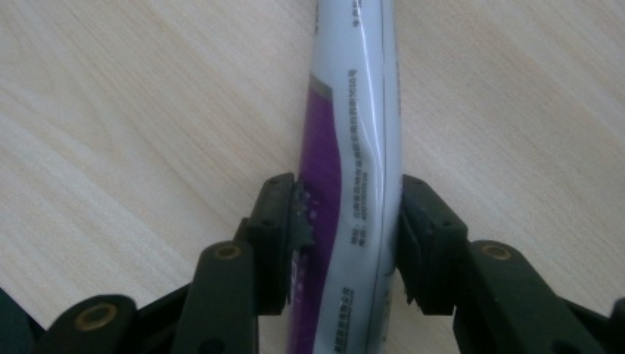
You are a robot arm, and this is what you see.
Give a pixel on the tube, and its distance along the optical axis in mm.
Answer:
column 354, row 148, 73 millimetres
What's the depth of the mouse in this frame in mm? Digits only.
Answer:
mouse not found
